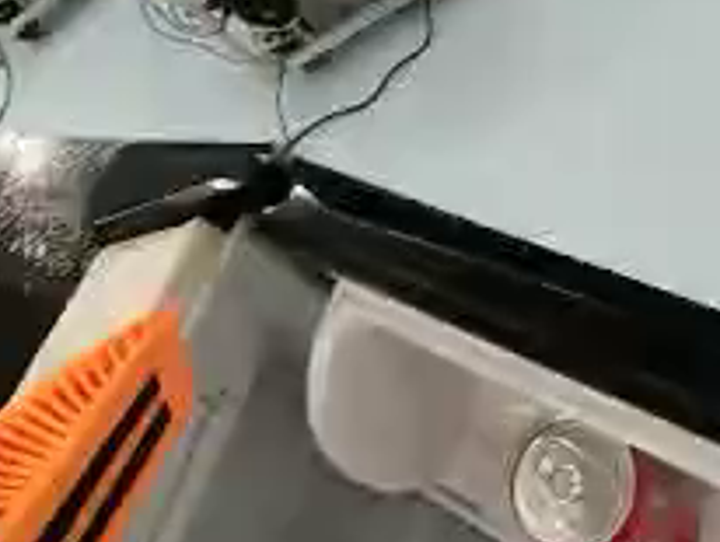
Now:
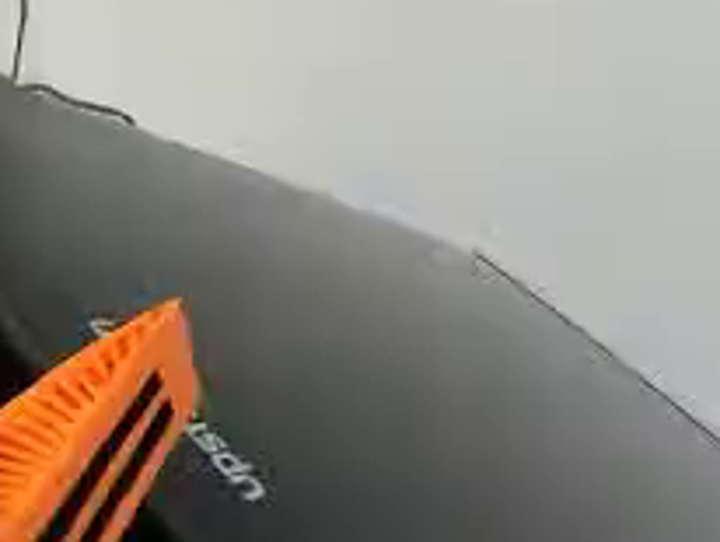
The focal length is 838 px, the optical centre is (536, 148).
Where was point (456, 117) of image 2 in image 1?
hidden
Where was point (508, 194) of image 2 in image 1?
out of view
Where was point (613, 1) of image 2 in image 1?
out of view
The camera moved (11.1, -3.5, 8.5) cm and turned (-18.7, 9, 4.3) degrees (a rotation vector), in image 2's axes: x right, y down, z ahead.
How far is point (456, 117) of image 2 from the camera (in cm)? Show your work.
Same point in image 1: hidden, so can't triangulate
Depth by eye ≈ 105.0 cm
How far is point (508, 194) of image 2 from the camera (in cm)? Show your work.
Same point in image 1: out of view, so can't triangulate
Depth by eye ≈ 100.3 cm
